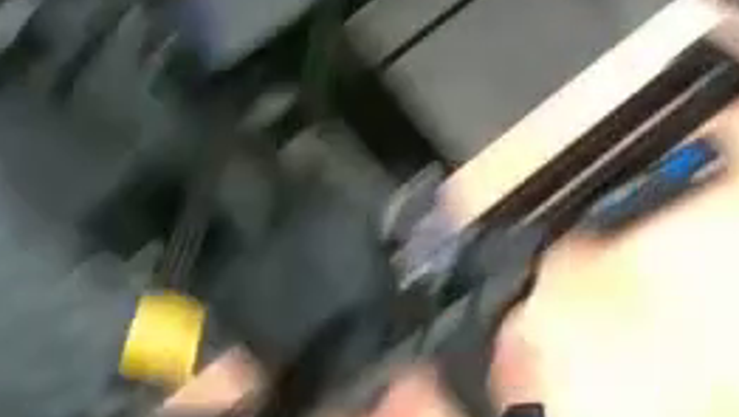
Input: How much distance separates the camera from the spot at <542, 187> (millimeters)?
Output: 834 millimeters.
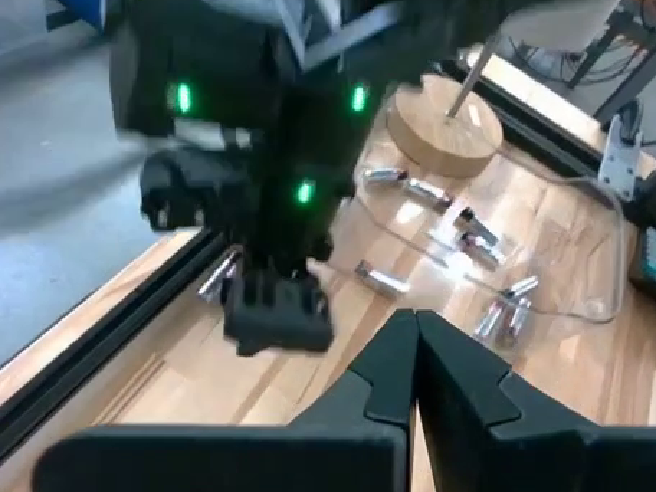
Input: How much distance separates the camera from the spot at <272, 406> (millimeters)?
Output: 340 millimeters.
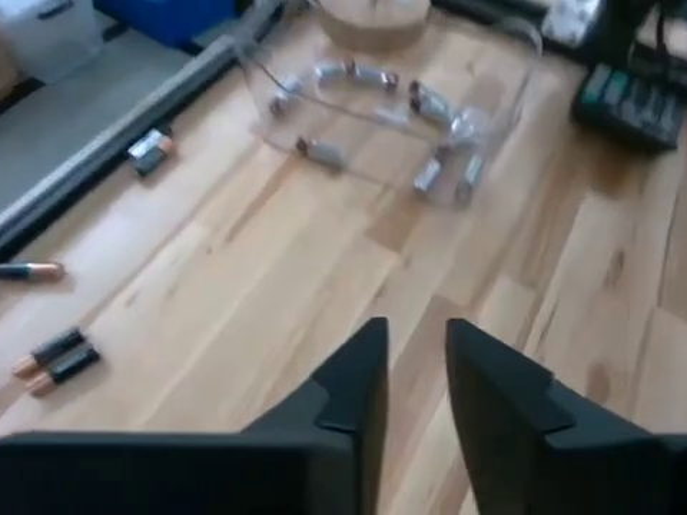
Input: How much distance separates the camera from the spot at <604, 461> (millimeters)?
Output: 43 millimeters.
